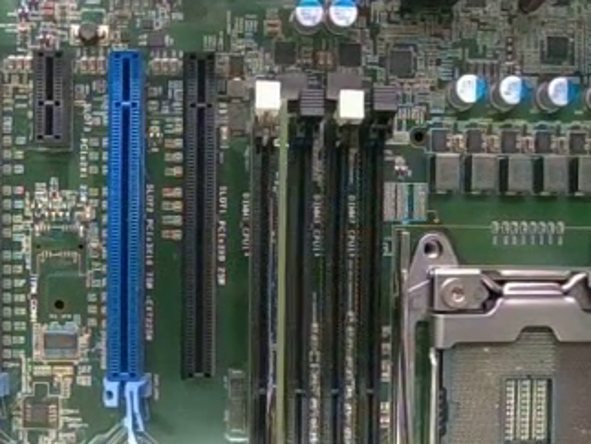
Depth of the motherboard at pixel (66,311) from the viewer in m?
0.200 m

Depth of the point at (377,119) from the viewer in m?
0.196 m

Depth of the point at (88,342) from the viewer in m?
0.200 m

Depth of the processor socket at pixel (524,402) from the viewer in m?
0.210 m

Depth of the point at (317,223) from the viewer in m?
0.207 m

